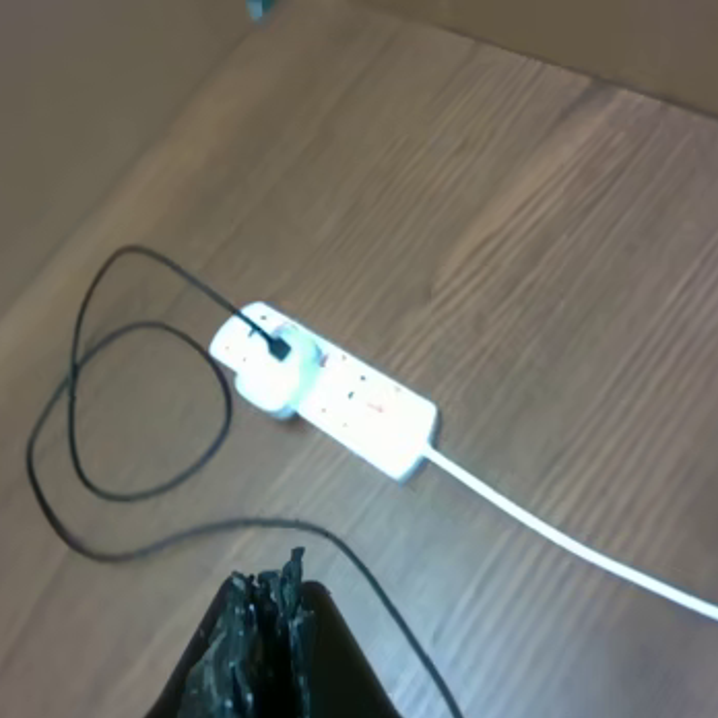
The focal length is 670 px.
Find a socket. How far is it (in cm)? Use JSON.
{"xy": [324, 388], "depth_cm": 54.4}
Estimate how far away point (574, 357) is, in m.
0.519
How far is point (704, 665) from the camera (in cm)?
41.9
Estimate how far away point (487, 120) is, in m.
0.628
